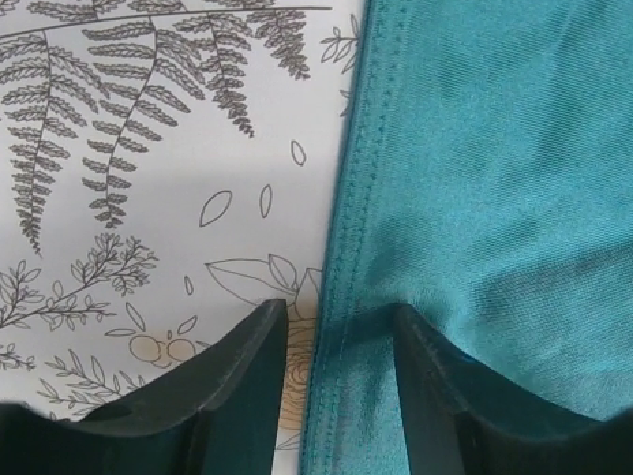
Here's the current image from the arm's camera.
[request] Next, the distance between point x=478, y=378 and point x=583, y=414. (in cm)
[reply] Around 9.6 centimetres, point to point.
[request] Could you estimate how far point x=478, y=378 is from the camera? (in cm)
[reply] The camera is 8.8 centimetres from point x=478, y=378.
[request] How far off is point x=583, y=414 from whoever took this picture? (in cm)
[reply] Approximately 16.0 centimetres.
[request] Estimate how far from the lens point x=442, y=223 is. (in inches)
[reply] 5.5 inches.
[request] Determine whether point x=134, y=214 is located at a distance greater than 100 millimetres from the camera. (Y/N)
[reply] Y.
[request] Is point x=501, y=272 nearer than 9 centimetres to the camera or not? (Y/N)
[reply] N.
